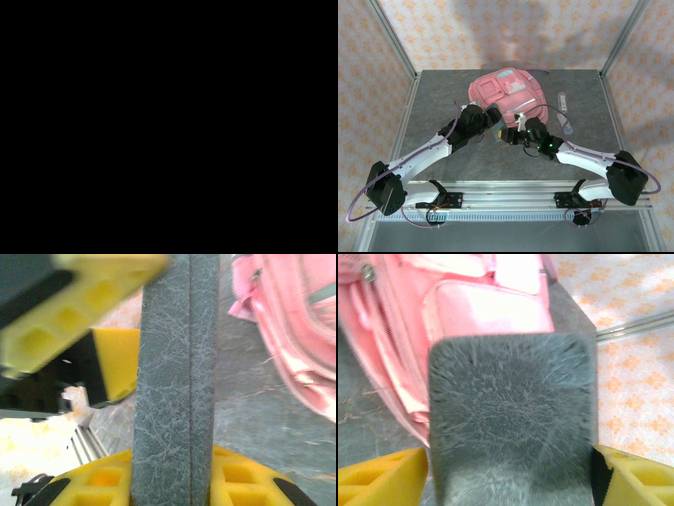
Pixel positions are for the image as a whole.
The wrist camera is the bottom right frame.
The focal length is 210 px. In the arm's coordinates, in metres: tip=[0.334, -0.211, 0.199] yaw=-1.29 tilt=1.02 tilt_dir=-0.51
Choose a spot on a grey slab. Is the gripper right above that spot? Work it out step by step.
Grey slab: at (511, 421)
Going straight down, the gripper lands at: (506, 456)
Offset right in the picture ~ -0.010 m (measured in the arm's xy plane; from this camera angle, the point appears right of the landing spot)
Offset up in the picture ~ 0.015 m
Picture right, in the arm's axes = (cos(yaw), sin(yaw)) = (cos(-1.29), sin(-1.29)) = (0.277, -0.961)
Picture up, in the arm's axes = (-sin(yaw), cos(yaw)) = (0.961, 0.277)
Move = offset right * picture right + offset up * picture up = -0.010 * (0.277, -0.961) + 0.015 * (0.961, 0.277) = (0.012, 0.014) m
Target = tip + move = (0.334, -0.211) + (0.012, 0.014) = (0.346, -0.197) m
Length of the move = sqrt(0.012**2 + 0.014**2) = 0.018 m
Lined up (within 0.02 m)? 0.018 < 0.02, so yes
